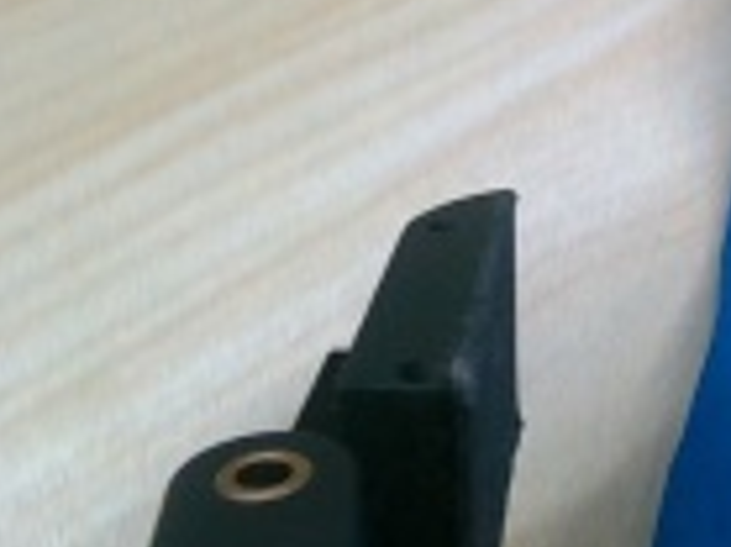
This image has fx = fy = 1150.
farther of the surface at 586,76 and the surface at 228,386:
the surface at 586,76
closest between the surface at 76,386 and the surface at 428,539:
the surface at 428,539
viewer distance to the surface at 244,386:
5 in
measured depth of the surface at 644,344:
5 in
the surface at 186,512 depth:
3 in
